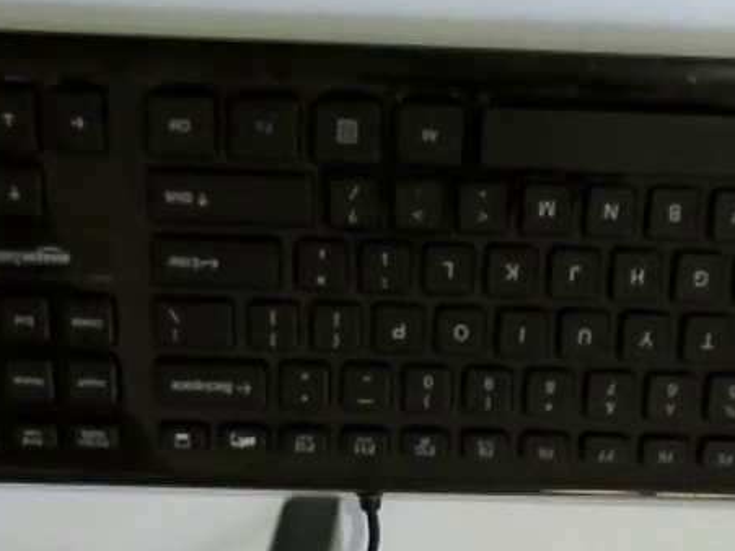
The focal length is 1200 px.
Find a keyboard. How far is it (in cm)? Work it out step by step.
Position in the image: (5, 253)
Endpoints: (344, 487), (359, 46)
Apparent size = sqrt((359 - 344)^2 + (487 - 46)^2) = 441 px
Real size: about 13.5 cm
Distance = focal length * real size / apparent size = 1200 * 13.5 / 441 = 36.7 cm
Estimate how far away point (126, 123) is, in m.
0.344
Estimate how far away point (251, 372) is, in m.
0.366
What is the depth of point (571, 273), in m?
0.358
